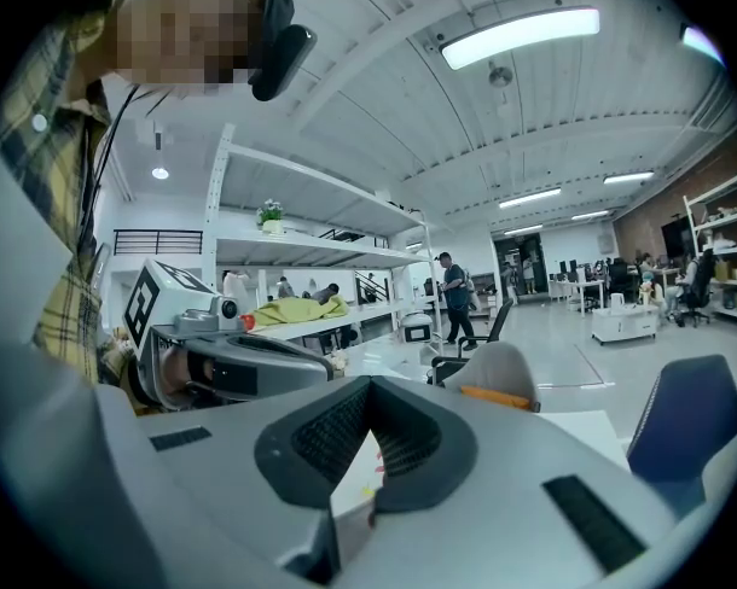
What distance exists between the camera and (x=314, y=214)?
4.909 ft

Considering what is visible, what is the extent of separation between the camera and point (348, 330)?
2.831 metres

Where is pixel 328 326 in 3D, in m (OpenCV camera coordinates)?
(-0.207, 0.165, 0.920)

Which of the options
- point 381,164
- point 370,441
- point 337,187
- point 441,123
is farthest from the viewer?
point 381,164

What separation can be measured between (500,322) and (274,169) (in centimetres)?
166.9

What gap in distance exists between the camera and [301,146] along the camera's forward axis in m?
1.510

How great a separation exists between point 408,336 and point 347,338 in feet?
4.458

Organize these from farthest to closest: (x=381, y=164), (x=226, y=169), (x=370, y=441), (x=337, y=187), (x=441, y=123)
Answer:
(x=381, y=164), (x=441, y=123), (x=337, y=187), (x=226, y=169), (x=370, y=441)

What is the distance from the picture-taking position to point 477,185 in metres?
2.890

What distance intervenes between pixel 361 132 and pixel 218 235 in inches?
79.44

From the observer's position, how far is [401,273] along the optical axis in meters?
2.390

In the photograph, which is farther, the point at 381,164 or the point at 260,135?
the point at 381,164

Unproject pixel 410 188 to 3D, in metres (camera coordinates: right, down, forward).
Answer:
(0.711, -1.798, 2.805)

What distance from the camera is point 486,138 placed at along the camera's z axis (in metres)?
1.681

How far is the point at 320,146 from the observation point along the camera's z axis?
1629mm

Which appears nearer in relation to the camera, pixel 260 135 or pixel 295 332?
pixel 295 332

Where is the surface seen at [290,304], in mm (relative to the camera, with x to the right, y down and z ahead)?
(-433, 59, 973)

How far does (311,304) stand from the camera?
1.017 meters

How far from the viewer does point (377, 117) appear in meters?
1.460

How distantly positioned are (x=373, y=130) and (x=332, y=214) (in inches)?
47.59

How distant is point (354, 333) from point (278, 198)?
2.246 metres

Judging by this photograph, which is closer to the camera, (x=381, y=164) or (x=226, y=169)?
(x=226, y=169)

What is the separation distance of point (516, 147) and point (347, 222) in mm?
2471
